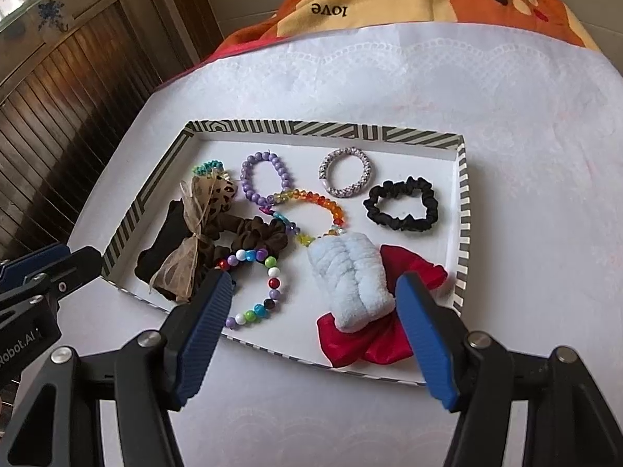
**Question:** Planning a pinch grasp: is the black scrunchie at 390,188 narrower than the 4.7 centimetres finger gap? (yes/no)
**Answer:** no

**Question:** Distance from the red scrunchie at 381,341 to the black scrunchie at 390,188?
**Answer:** 14.3 centimetres

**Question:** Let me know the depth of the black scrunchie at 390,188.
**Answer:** 29.1 centimetres

